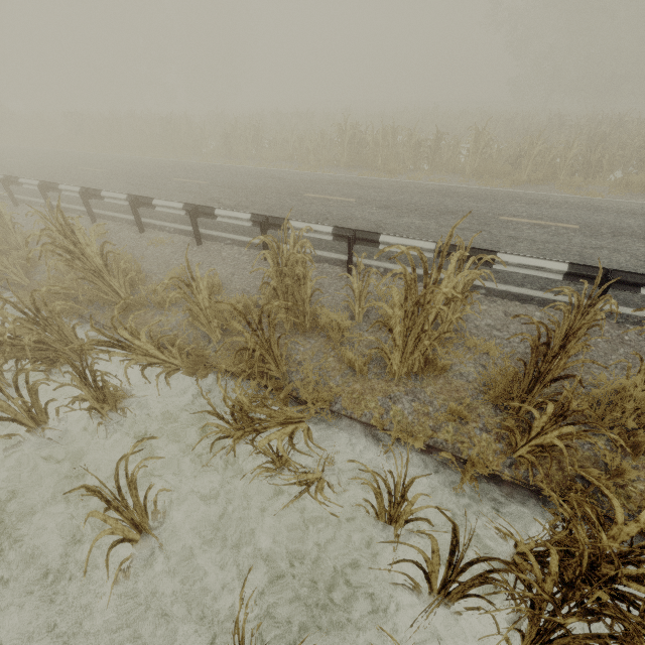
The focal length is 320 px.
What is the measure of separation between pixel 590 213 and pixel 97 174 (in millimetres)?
17657

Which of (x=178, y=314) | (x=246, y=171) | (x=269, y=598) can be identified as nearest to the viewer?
(x=269, y=598)

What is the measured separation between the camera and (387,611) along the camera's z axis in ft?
10.0

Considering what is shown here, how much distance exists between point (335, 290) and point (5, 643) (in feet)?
18.8

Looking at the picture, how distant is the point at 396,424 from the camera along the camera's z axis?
13.0ft

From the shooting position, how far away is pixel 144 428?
185 inches

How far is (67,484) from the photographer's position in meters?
4.07

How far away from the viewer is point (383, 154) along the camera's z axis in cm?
1440

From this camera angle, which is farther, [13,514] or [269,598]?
[13,514]

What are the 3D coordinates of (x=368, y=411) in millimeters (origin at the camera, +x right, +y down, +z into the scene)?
(583, 1133, 4098)

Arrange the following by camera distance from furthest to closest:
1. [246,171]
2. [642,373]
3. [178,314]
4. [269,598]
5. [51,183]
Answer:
[246,171]
[51,183]
[178,314]
[642,373]
[269,598]

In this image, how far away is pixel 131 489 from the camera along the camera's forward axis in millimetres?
2893

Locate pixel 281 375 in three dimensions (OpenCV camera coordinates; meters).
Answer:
(-0.58, 0.75, 4.58)

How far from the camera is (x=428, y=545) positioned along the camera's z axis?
3447 millimetres

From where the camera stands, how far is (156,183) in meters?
12.1

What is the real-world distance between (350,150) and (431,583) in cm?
1661

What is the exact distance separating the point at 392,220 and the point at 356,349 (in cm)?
501

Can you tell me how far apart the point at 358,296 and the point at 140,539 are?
3.73 meters

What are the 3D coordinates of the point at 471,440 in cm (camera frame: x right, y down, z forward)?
(170, 136, 370)

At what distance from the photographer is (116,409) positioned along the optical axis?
4.25 m

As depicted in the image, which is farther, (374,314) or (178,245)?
(178,245)

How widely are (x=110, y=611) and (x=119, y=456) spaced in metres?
1.76

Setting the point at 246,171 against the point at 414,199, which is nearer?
the point at 414,199
